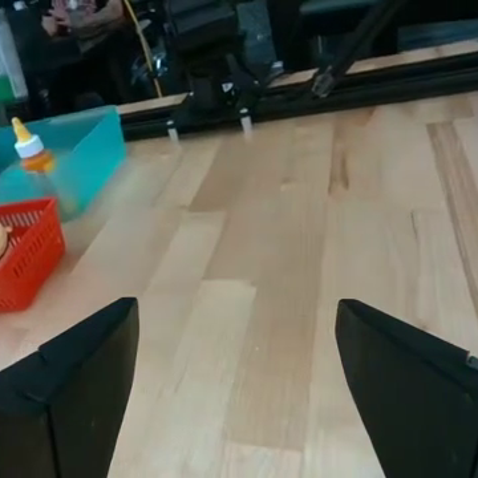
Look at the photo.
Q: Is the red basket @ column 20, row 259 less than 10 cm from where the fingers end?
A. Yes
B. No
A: B. No
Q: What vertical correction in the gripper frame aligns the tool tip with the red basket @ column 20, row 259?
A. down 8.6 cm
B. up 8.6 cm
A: A. down 8.6 cm
